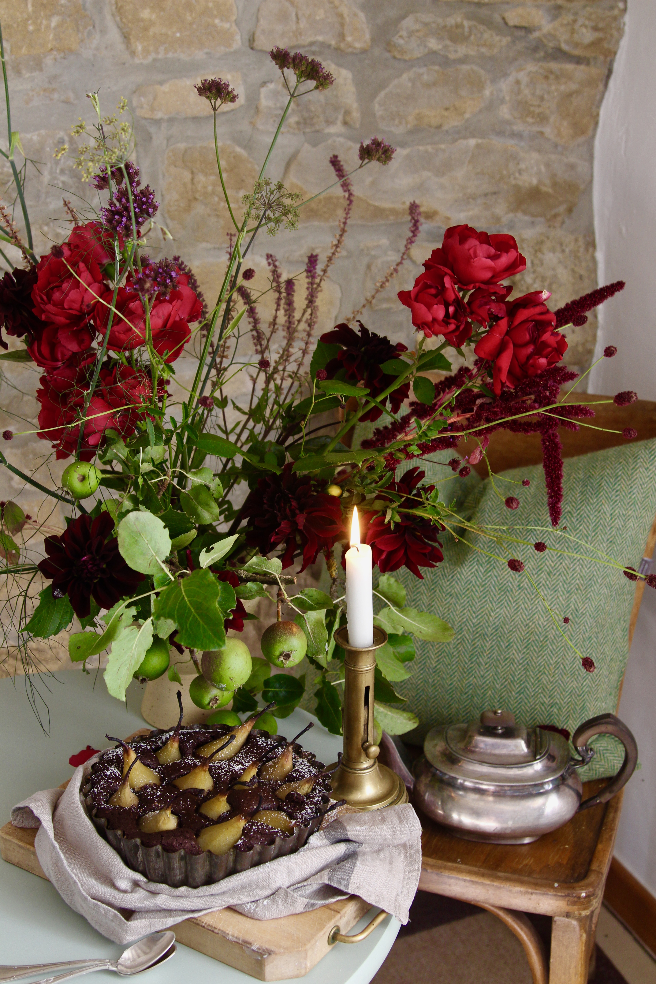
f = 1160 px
Is the teapot lid @ (x=497, y=751) further away from the camera than the chocolate pear tart @ (x=206, y=800)?
Answer: yep
From the camera, how far is the brass candlestick @ (x=360, y=734) (mm)?
Answer: 1003 mm
Estimate the distance from the camera to the linen napkin @ (x=251, y=892). In mm, please.
Answer: 904 mm
Which of the point at (x=628, y=334) and the silver teapot @ (x=511, y=775) is at the front, depth-wise?
Answer: the silver teapot @ (x=511, y=775)
Which is further into the scene, the point at (x=461, y=544) or the point at (x=277, y=158)?
Answer: the point at (x=277, y=158)
what depth is the point at (x=458, y=184) at
In mm, please.
Answer: 1626 mm
Let me check the distance from the teapot lid @ (x=497, y=751) to the linen napkin @ (x=251, y=892). In mm, please.
Answer: 341 mm
How far is the chocolate pear tart @ (x=206, y=800) located from the silver teapot @ (x=511, y=775) (mm)?
Answer: 341 mm
